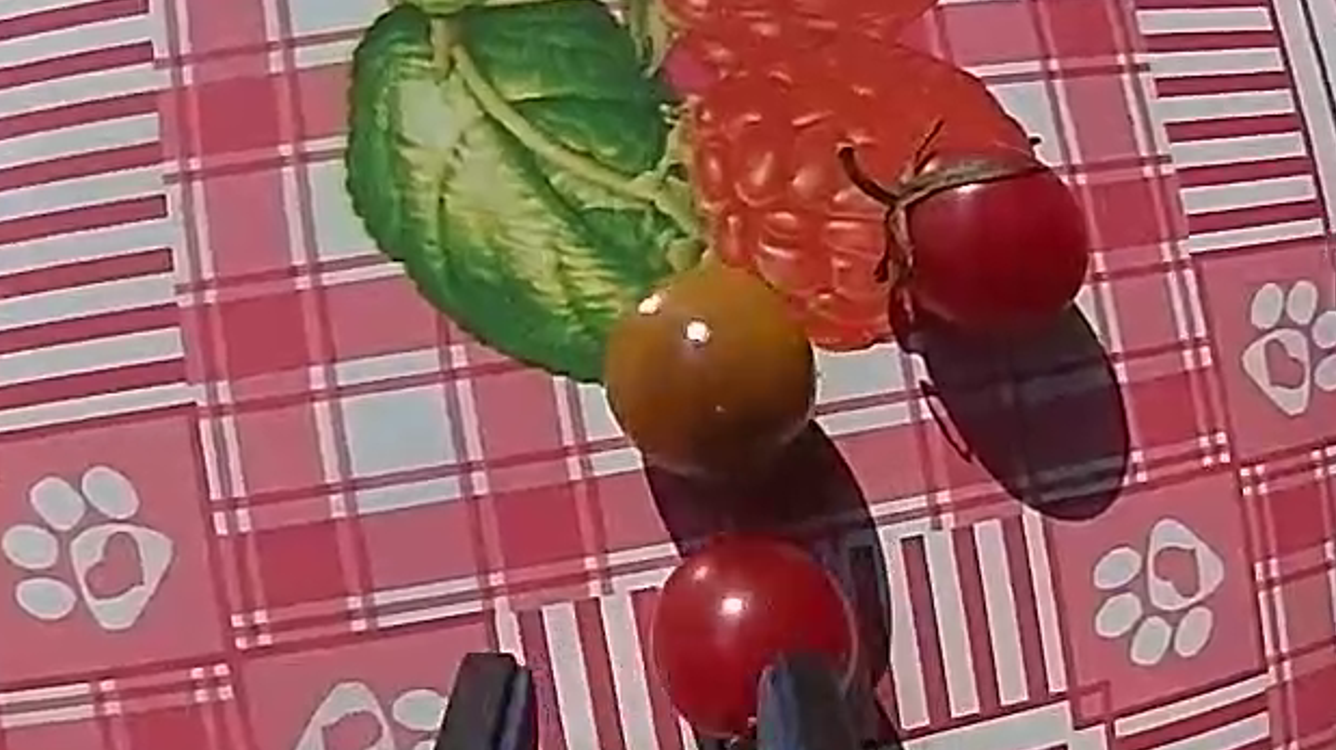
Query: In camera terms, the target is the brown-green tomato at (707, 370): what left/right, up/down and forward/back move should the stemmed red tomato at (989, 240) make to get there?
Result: left: 1.2 in / down: 0.6 in / back: 0.2 in
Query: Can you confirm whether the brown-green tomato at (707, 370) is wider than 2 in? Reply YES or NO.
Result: NO
